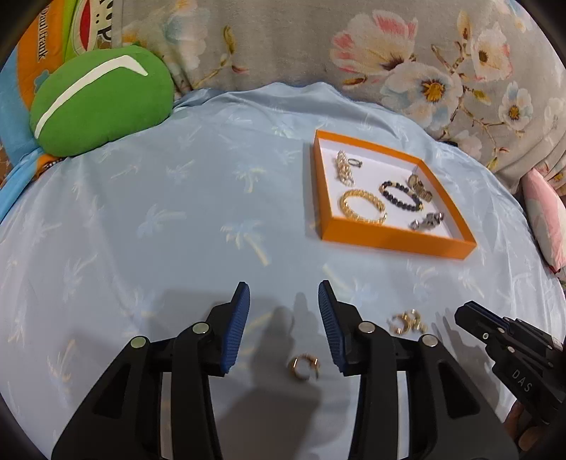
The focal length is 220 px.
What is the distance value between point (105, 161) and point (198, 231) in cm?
23.7

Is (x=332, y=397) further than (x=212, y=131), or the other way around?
(x=212, y=131)

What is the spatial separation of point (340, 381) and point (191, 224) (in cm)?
17.8

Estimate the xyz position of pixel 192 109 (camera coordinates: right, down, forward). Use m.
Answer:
(-0.188, -0.251, 0.376)

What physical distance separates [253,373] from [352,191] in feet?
0.726

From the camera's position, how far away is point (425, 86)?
13.45 inches

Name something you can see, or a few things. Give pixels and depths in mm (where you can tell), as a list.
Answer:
- orange tray (396, 242): 193 mm
- pink pillow (547, 216)
- gold bangle (363, 207)
- green cushion (101, 106)
- floral grey blanket (389, 46)

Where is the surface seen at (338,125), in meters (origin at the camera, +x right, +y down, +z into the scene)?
(0.110, -0.205, 0.385)

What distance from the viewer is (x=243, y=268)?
167 mm

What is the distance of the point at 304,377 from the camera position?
0.114 meters

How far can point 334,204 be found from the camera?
240mm

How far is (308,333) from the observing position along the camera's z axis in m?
0.138

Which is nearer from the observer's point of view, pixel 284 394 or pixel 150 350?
pixel 150 350

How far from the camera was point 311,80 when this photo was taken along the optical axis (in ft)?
1.332

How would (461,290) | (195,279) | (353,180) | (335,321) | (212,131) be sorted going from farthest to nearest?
(212,131) → (353,180) → (461,290) → (195,279) → (335,321)

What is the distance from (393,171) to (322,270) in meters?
0.257

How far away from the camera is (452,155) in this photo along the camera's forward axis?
1.306 feet

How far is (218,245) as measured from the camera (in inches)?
7.01
